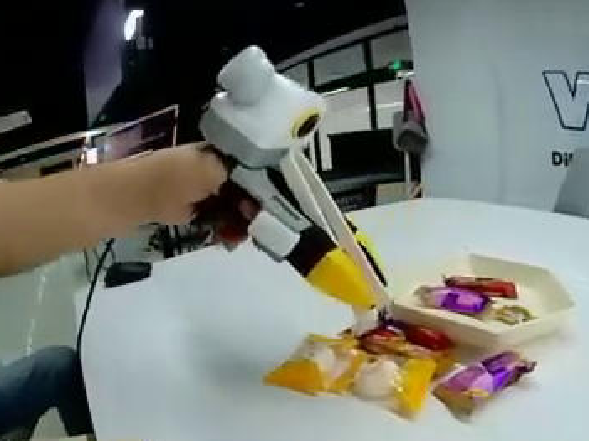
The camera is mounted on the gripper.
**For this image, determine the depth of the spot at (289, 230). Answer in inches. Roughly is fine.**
Maybe 9 in.

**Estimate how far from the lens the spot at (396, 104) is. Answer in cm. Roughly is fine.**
355 cm or so.

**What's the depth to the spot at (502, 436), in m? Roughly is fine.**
0.16 m or so.

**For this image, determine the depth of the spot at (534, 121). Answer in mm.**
The spot at (534, 121) sits about 2121 mm away.

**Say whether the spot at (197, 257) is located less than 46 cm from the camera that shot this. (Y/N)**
N

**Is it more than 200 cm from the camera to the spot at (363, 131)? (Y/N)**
Y

